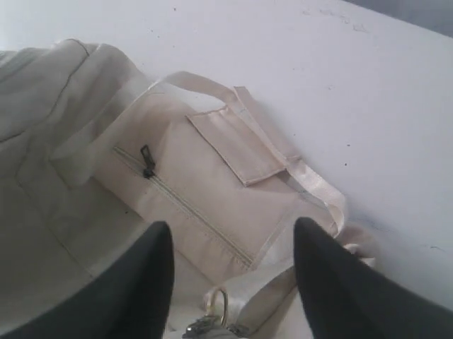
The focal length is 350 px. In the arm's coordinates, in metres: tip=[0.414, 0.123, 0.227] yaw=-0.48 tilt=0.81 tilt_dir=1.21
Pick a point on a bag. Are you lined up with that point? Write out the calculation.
Bag: pixel (109, 160)
Where the gripper would land if it went straight down: (250, 295)
Error right in the picture ≈ -0.138 m
Error up in the picture ≈ 0.121 m
Picture right, in the arm's axes = (cos(yaw), sin(yaw)) = (cos(-0.48), sin(-0.48)) = (0.887, -0.462)
Picture up, in the arm's axes = (-sin(yaw), cos(yaw)) = (0.462, 0.887)
Move = error right × picture right + error up × picture up = -0.138 × (0.887, -0.462) + 0.121 × (0.462, 0.887) = (-0.067, 0.171) m
New position = tip + move = (0.414, 0.123) + (-0.067, 0.171) = (0.347, 0.294) m
Length of the move = √((-0.067)² + 0.171²) = 0.184 m
Lined up (within 0.02 m)? 0.184 ≥ 0.02, so no
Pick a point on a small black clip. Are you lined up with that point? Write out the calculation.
Small black clip: pixel (148, 172)
Where the gripper would land if it went straight down: (250, 295)
Error right in the picture ≈ -0.096 m
Error up in the picture ≈ 0.109 m
Picture right, in the arm's axes = (cos(yaw), sin(yaw)) = (cos(-0.48), sin(-0.48)) = (0.887, -0.462)
Picture up, in the arm's axes = (-sin(yaw), cos(yaw)) = (0.462, 0.887)
Move = error right × picture right + error up × picture up = -0.096 × (0.887, -0.462) + 0.109 × (0.462, 0.887) = (-0.035, 0.141) m
New position = tip + move = (0.414, 0.123) + (-0.035, 0.141) = (0.379, 0.264) m
Length of the move = √((-0.035)² + 0.141²) = 0.145 m
Lined up (within 0.02 m)? 0.145 ≥ 0.02, so no
